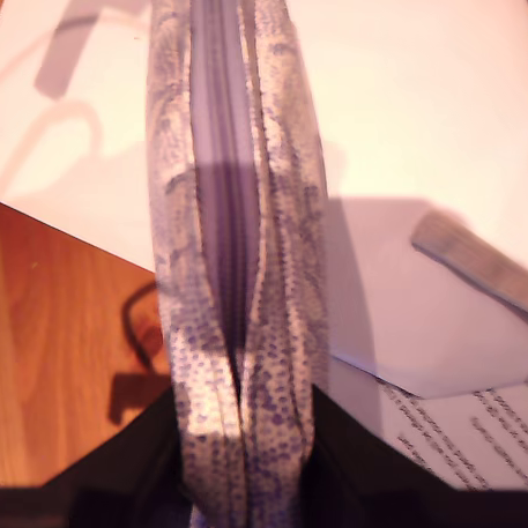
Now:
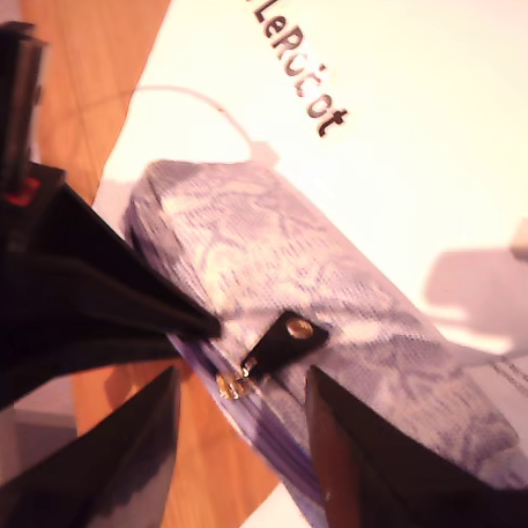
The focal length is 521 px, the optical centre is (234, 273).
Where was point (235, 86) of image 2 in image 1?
out of view
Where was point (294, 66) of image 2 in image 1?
out of view
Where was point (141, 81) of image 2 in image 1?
out of view
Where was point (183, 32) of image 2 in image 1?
out of view
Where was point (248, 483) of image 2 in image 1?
hidden
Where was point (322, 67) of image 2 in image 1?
out of view
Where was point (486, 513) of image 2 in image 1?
on the gripper
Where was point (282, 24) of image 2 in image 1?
out of view
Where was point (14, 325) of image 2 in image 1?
out of view
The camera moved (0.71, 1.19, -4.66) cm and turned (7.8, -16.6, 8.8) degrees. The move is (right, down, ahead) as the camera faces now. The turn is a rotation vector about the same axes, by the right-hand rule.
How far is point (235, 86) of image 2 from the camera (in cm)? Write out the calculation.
In image 1: out of view, so can't triangulate
Depth ≈ 34.0 cm
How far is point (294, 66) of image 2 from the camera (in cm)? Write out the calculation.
In image 1: out of view, so can't triangulate
Depth ≈ 32.0 cm
